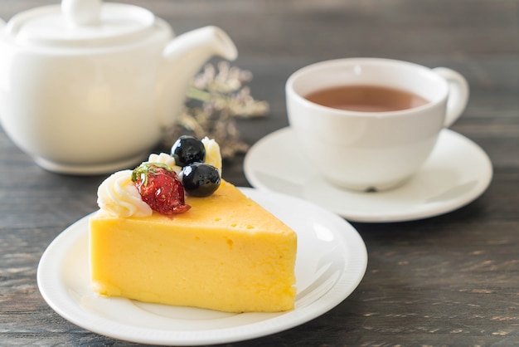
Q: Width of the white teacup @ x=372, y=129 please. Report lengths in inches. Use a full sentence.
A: To fit around the white teacup @ x=372, y=129, the fingers should spread 3.9 inches.
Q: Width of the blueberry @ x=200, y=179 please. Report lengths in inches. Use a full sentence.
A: To fit around the blueberry @ x=200, y=179, the fingers should spread 0.7 inches.
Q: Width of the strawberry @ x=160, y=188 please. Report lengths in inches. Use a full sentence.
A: To fit around the strawberry @ x=160, y=188, the fingers should spread 0.8 inches.
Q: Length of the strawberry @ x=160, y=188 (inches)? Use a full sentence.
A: End to end, the strawberry @ x=160, y=188 spans about 1.2 inches.
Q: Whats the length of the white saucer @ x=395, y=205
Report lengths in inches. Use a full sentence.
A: The longest visible dimension of the white saucer @ x=395, y=205 is 5.6 inches.
